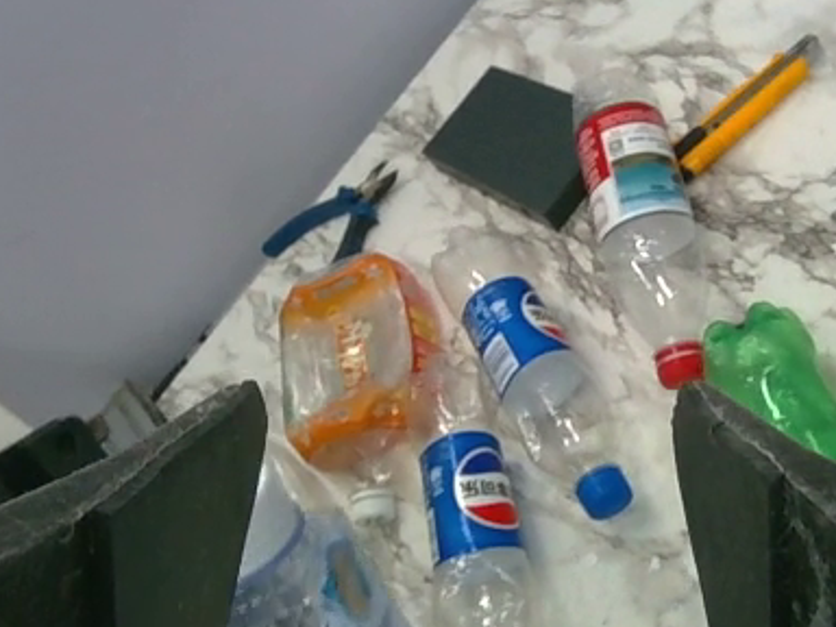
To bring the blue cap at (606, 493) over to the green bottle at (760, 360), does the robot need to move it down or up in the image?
Up
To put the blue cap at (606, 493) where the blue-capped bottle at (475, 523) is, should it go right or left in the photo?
Left
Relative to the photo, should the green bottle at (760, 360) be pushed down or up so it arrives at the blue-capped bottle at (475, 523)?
Down
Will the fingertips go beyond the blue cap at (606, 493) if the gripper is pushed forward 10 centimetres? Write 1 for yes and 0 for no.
0
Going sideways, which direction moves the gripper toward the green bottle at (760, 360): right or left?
Right
